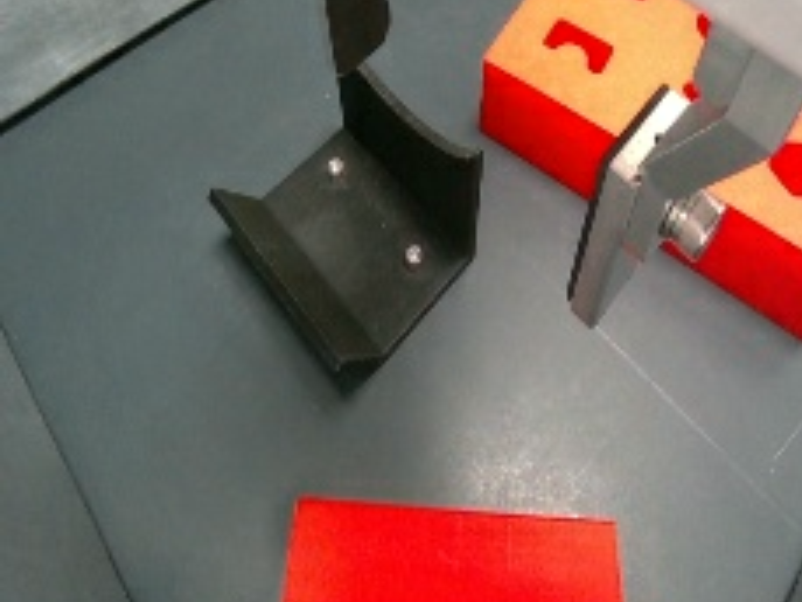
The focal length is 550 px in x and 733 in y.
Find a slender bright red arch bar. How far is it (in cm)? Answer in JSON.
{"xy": [397, 568], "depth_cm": 24.4}
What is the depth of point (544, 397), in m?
0.305
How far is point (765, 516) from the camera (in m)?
0.277
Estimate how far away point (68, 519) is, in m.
0.259
